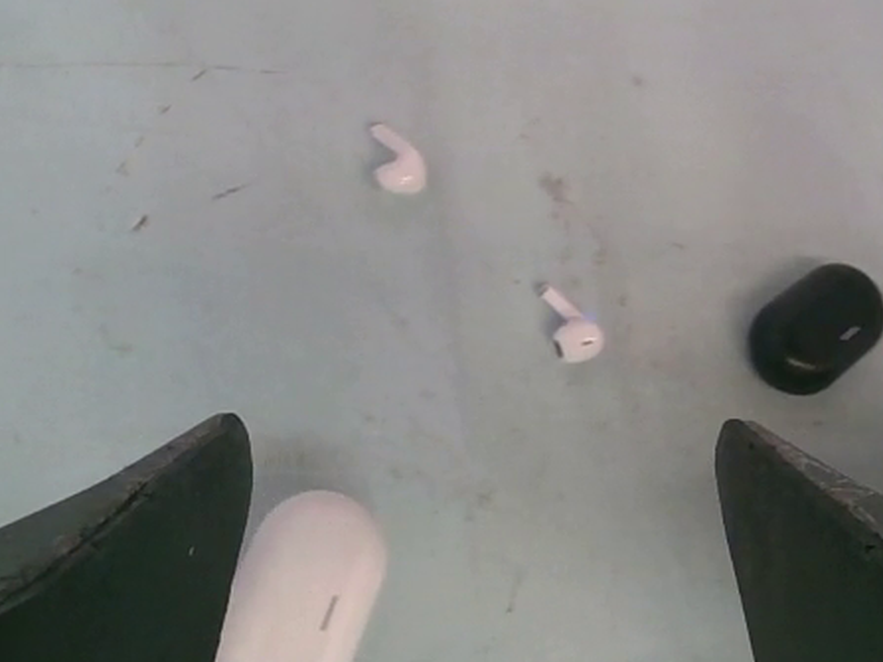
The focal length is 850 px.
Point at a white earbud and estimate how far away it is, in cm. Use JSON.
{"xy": [575, 338], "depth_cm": 30.4}
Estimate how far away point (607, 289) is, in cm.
32.7
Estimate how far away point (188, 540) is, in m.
0.12
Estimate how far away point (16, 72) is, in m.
0.28
